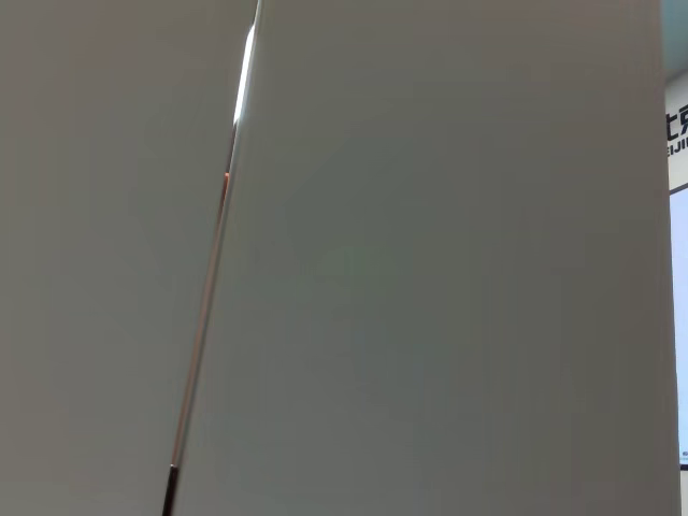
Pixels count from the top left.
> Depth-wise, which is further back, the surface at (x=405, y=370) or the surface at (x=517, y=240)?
the surface at (x=517, y=240)
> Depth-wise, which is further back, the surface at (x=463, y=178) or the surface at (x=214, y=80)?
the surface at (x=463, y=178)
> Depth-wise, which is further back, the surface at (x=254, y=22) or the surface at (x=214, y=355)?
the surface at (x=254, y=22)
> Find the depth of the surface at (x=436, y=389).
about 440 mm
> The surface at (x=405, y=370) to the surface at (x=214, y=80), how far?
about 223 mm
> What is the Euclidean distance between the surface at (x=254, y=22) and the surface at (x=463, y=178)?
about 183 mm
